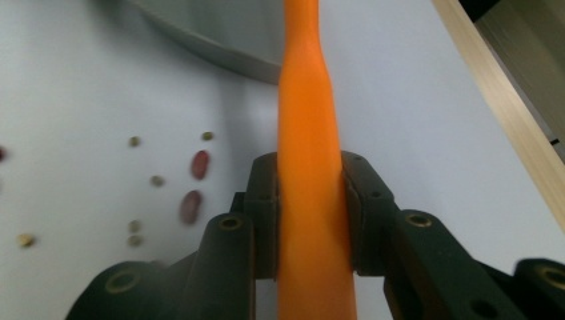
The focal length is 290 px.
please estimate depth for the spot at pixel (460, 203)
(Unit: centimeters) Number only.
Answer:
19.6
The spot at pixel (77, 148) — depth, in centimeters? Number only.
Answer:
13.7
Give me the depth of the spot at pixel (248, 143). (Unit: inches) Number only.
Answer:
6.6
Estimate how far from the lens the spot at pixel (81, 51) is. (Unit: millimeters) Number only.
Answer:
162
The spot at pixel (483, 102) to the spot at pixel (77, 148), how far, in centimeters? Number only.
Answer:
31.1
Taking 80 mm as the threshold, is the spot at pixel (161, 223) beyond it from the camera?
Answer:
yes
